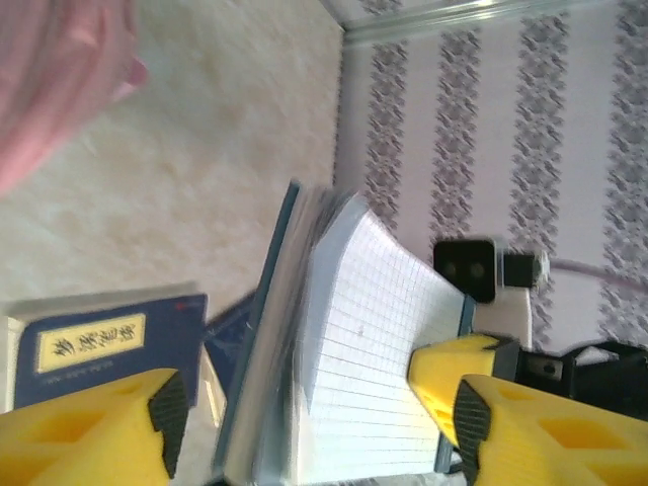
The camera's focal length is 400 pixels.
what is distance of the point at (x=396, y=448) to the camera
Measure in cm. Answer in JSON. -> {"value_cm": 16.8}
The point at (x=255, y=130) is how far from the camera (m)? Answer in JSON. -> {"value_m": 0.525}
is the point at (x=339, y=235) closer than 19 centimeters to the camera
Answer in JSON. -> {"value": true}
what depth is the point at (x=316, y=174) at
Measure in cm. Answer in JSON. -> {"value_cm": 68.8}
